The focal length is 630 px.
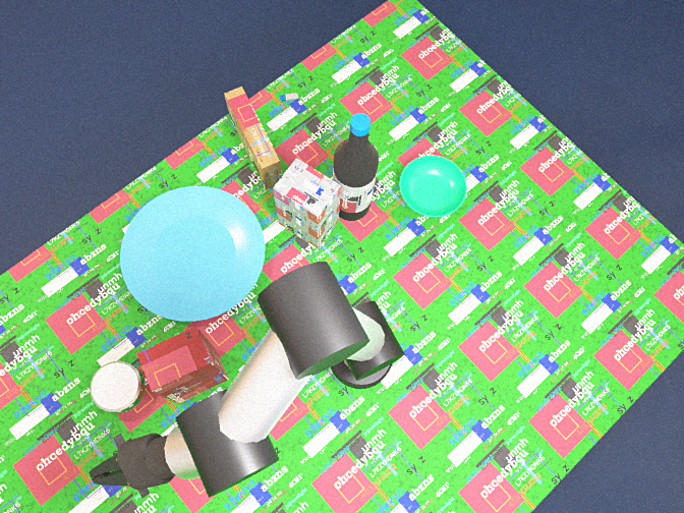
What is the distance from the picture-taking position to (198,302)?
3.721ft

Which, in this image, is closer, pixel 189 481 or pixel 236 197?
pixel 189 481

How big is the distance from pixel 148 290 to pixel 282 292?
58.6 centimetres

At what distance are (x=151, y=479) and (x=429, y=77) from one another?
0.949 m

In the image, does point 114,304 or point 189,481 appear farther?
point 114,304

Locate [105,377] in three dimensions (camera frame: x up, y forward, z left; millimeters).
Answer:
(-204, 1062, 401)

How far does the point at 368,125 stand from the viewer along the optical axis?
932 mm

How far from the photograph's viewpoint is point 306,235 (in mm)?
1156

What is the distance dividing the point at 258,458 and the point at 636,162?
6.138 ft

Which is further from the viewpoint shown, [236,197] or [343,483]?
[236,197]

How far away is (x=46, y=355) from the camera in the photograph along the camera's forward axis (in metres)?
1.105

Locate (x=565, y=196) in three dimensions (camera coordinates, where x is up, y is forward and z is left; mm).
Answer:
(119, 1239, -444)

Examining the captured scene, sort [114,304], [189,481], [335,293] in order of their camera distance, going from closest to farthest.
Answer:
[335,293] → [189,481] → [114,304]

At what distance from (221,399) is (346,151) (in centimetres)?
47.3

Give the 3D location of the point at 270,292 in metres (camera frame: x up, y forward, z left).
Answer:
(-0.036, 0.634, 0.073)

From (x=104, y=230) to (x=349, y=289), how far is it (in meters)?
0.476

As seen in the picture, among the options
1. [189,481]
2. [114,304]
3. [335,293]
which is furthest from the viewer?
[114,304]

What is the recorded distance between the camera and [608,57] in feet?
7.328

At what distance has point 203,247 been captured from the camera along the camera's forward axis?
117.5 cm

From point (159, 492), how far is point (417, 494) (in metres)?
0.431

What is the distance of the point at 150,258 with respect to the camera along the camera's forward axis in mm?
1163

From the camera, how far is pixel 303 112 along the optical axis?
128.0cm

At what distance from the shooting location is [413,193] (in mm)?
1225
